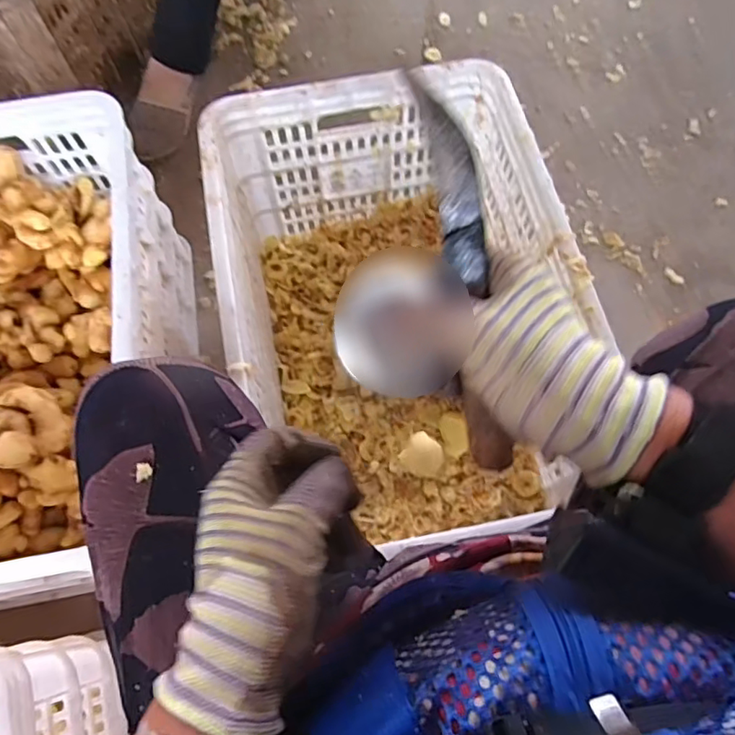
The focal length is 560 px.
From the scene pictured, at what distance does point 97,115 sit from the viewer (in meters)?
0.645

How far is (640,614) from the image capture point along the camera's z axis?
0.242m

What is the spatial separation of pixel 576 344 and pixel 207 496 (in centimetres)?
19.2

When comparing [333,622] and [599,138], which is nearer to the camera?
[333,622]

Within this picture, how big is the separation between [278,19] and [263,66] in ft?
0.389

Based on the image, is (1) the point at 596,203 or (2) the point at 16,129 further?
(1) the point at 596,203

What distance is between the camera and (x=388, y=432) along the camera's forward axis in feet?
2.420

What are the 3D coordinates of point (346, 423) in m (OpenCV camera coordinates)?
(-0.028, 0.075, 0.754)

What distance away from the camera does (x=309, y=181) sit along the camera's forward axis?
2.523ft

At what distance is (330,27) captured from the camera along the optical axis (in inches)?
41.50

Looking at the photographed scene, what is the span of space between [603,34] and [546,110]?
0.211m

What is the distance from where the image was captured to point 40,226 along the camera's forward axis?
0.710 meters

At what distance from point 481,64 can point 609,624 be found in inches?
24.03

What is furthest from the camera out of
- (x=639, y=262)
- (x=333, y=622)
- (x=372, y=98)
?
(x=639, y=262)

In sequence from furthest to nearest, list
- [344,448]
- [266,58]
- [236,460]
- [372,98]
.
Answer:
[266,58] > [344,448] > [372,98] > [236,460]

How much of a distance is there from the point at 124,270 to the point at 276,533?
0.416 metres

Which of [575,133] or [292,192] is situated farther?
[575,133]

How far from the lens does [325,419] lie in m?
0.765

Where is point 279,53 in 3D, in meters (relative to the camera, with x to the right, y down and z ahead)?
(-0.162, -0.576, 1.035)

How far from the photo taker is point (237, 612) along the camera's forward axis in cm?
24.3

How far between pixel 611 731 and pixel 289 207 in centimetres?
74.8

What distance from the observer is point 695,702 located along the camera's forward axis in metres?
0.218

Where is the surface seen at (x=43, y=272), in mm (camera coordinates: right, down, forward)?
(-436, -128, 760)
